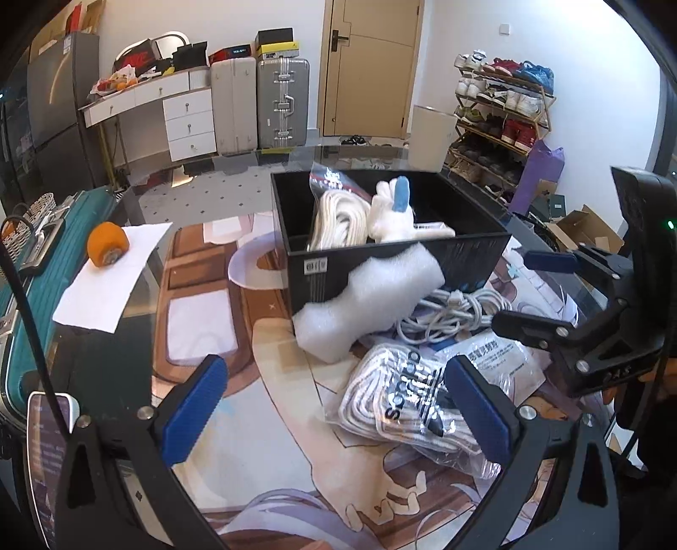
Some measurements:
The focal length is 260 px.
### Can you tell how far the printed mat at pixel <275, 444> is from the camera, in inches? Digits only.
5.0

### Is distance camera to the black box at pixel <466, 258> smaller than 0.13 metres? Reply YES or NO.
NO

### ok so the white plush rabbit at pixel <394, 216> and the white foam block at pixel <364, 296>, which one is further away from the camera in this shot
white plush rabbit

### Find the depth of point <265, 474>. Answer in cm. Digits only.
11.2

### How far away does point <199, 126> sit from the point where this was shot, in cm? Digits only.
133.3

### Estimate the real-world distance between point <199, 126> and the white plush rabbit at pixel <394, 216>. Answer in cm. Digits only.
178.1

